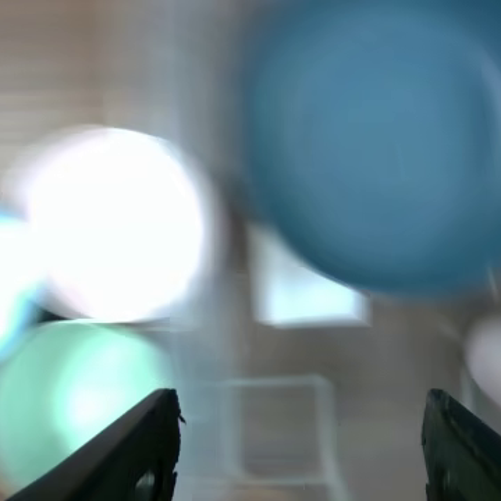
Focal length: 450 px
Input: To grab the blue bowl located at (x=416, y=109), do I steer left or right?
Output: right
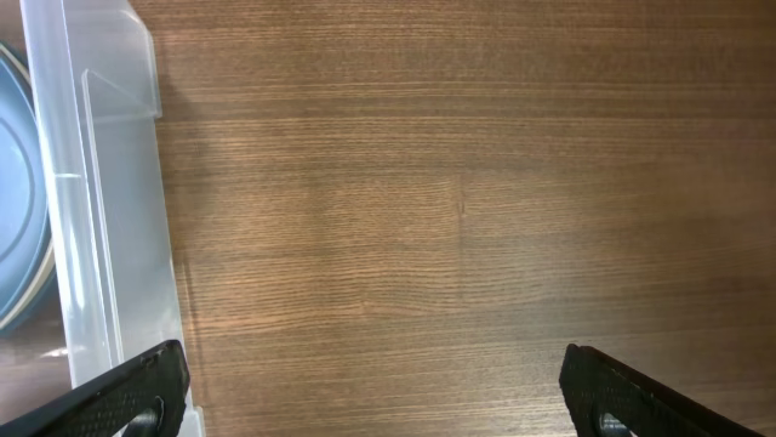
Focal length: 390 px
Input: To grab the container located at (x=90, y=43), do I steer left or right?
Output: left
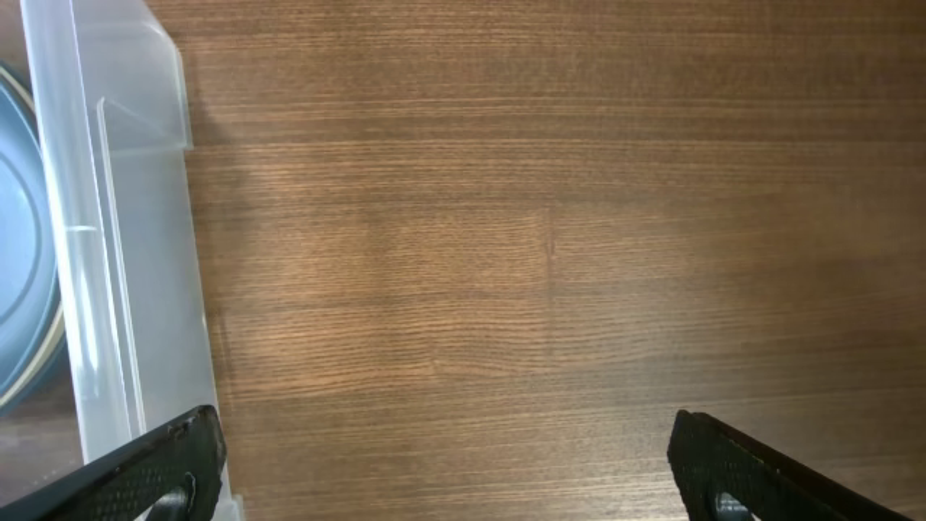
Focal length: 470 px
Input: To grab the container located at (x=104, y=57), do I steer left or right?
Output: left
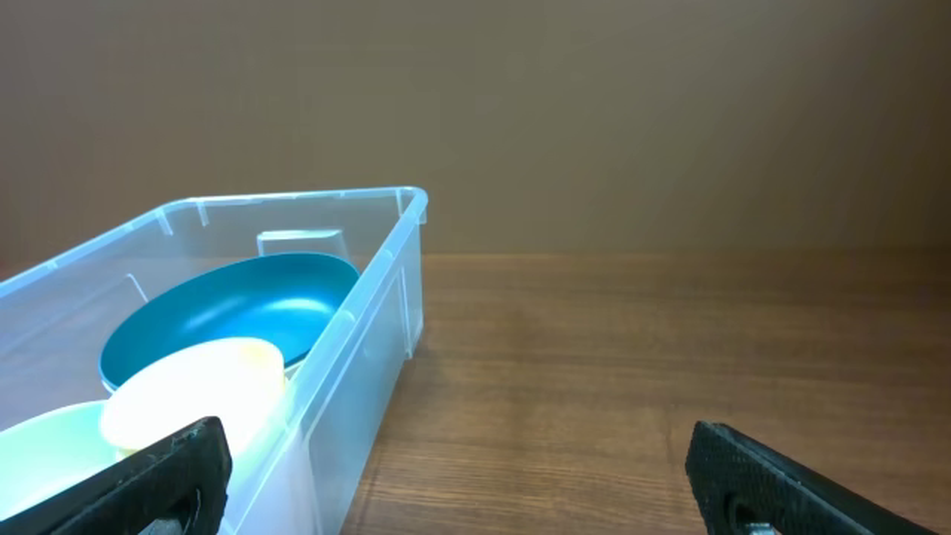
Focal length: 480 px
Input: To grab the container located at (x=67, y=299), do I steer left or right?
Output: left
